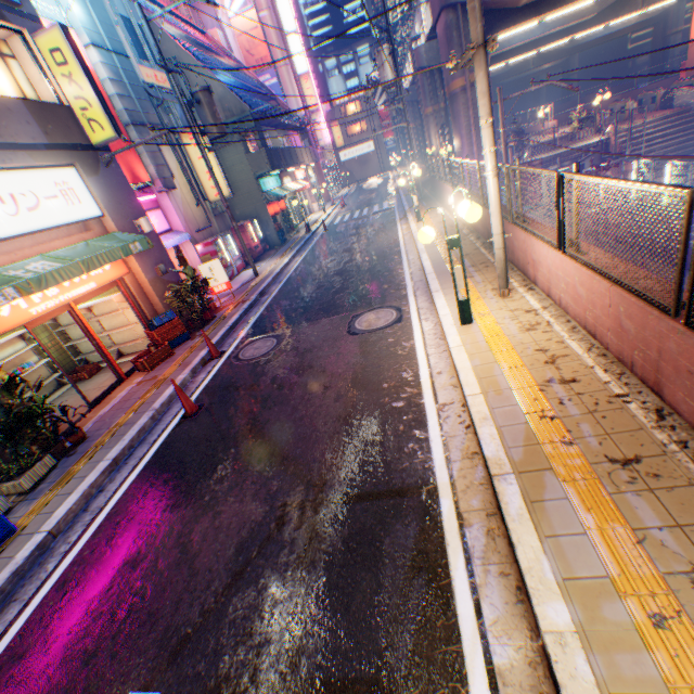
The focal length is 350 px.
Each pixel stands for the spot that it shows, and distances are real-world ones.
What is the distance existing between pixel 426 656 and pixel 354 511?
1530 mm

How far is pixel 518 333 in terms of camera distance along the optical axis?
5812 mm

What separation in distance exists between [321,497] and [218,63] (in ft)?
96.8

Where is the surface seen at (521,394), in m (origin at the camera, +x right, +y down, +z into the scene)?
(2.30, 0.62, 4.58)

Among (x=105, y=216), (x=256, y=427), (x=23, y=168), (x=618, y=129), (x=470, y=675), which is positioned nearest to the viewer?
(x=470, y=675)

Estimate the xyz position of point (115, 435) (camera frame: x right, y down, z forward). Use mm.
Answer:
(-4689, 1790, 7027)

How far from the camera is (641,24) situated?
137 ft

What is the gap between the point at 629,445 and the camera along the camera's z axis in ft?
11.5

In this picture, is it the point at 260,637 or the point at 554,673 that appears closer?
the point at 554,673

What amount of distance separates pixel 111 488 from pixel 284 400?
320 cm

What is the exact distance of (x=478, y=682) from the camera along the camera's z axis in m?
2.52

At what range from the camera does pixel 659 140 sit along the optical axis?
19.3 meters

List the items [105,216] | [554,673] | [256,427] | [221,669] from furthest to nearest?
[105,216], [256,427], [221,669], [554,673]

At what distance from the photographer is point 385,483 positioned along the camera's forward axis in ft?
14.0

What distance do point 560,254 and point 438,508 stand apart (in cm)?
443

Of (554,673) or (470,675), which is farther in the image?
(470,675)

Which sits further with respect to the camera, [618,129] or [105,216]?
[618,129]

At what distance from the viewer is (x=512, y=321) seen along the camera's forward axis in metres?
6.20

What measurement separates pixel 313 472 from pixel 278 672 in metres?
2.13

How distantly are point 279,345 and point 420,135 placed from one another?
1998 inches

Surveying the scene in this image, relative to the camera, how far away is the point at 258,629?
3.28 m

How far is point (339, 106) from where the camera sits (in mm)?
57594

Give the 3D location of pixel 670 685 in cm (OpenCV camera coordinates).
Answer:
(196, 206, 211)
